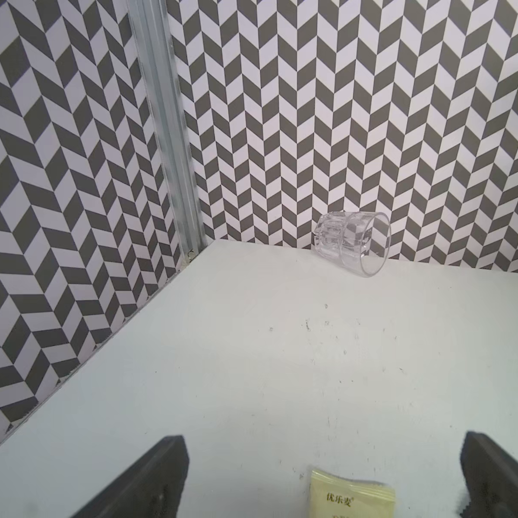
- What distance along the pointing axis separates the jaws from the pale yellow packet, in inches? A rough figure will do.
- 2 inches.
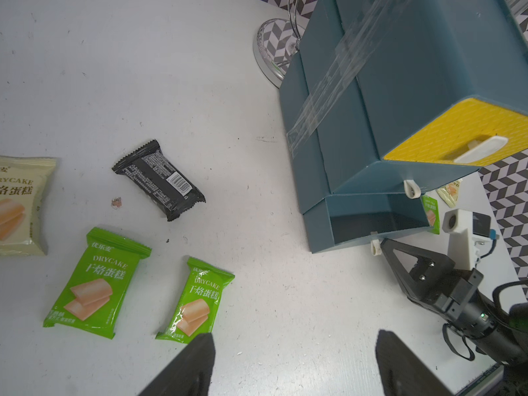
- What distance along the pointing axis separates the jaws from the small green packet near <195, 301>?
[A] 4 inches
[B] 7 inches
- A
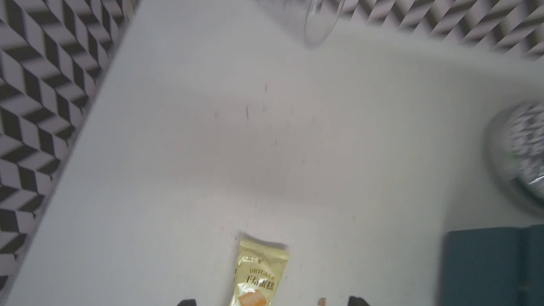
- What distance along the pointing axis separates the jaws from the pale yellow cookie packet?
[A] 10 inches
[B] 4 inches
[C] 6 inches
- B
